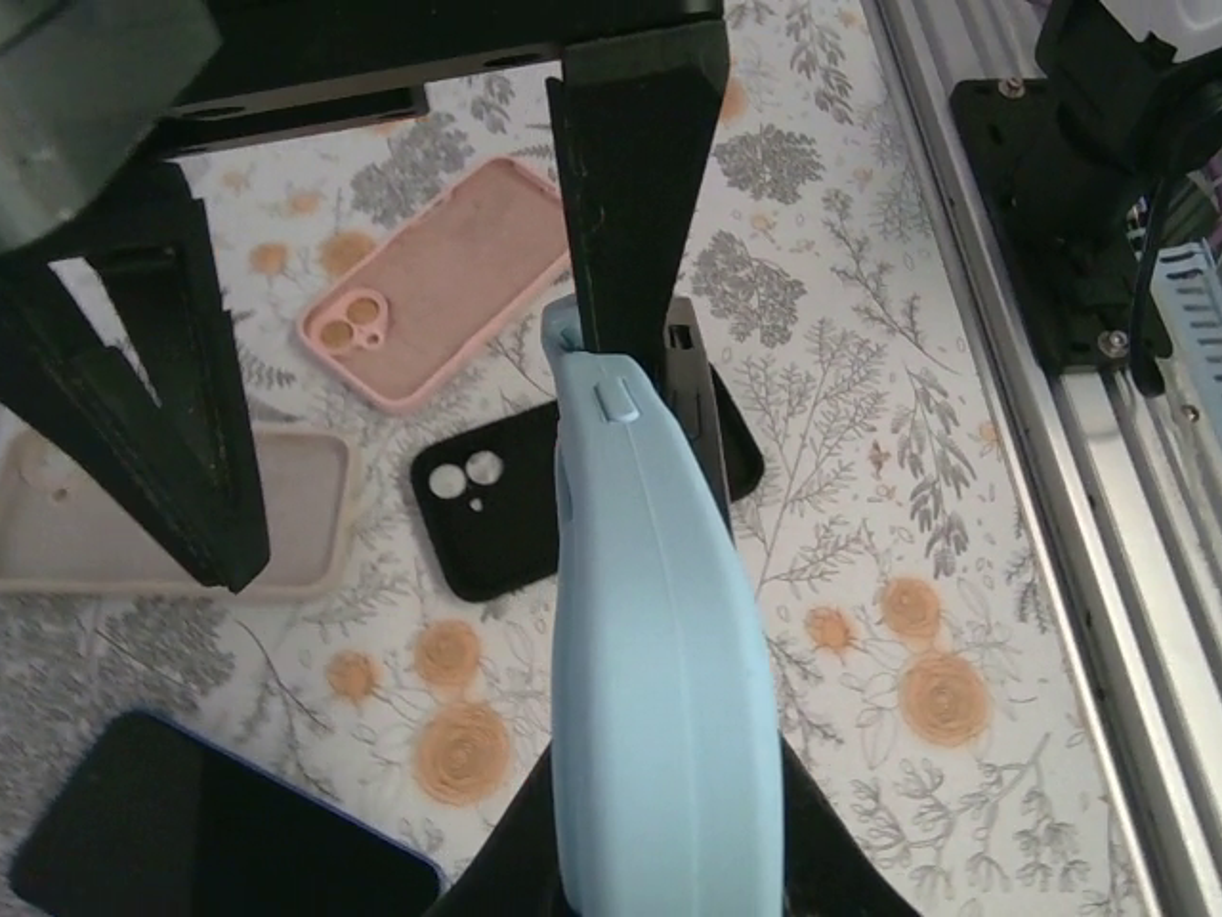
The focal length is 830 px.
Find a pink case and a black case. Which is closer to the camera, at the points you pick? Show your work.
Pink case: at (436, 291), depth ~ 41.5 cm
Black case: at (493, 539), depth ~ 36.4 cm
Comparison: 36.4 < 41.5
Closer to the camera: black case
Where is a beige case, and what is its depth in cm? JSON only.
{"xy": [60, 543], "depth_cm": 35.2}
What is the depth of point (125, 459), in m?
0.127
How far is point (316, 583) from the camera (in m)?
0.353
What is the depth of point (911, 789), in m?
0.338
